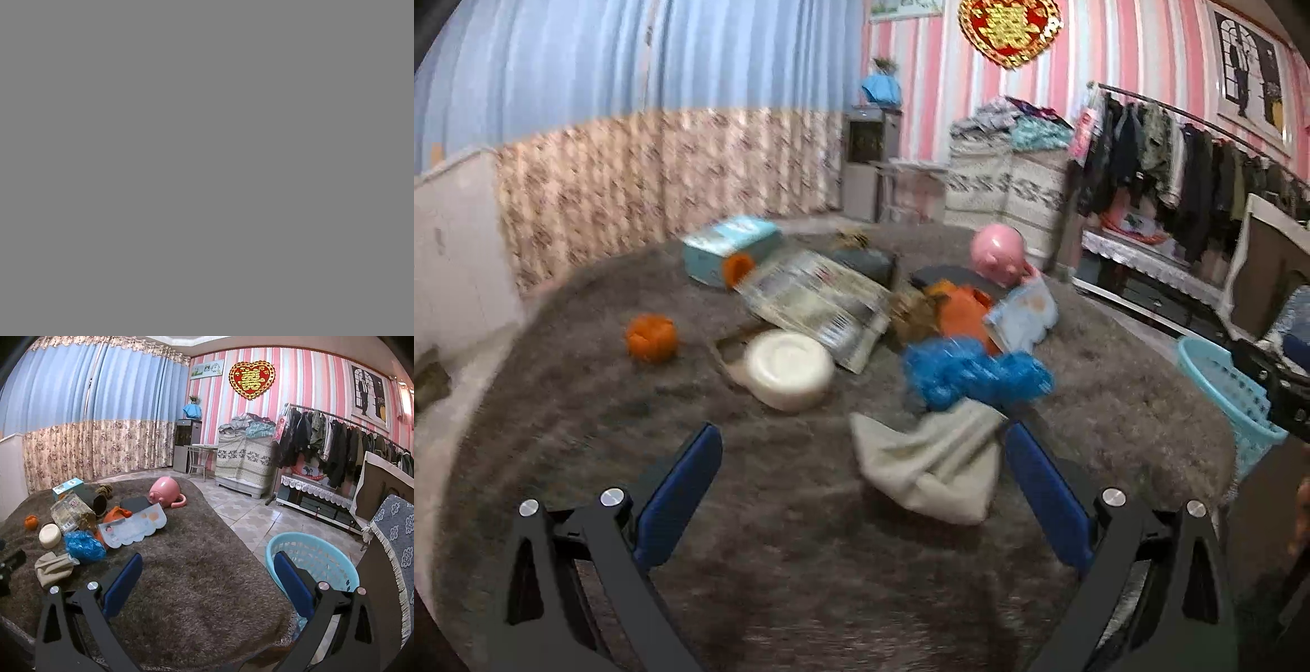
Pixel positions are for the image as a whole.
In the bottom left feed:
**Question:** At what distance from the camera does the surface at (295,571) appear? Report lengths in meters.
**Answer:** 0.077 m

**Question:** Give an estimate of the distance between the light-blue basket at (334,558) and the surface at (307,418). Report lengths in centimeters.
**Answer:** 177.3 cm

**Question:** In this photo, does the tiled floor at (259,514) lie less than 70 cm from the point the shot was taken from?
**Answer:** No

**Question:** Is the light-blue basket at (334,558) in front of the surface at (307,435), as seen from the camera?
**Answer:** Yes

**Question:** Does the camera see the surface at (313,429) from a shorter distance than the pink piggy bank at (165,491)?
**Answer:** No

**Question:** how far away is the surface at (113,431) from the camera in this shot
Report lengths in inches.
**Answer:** 78.8 in

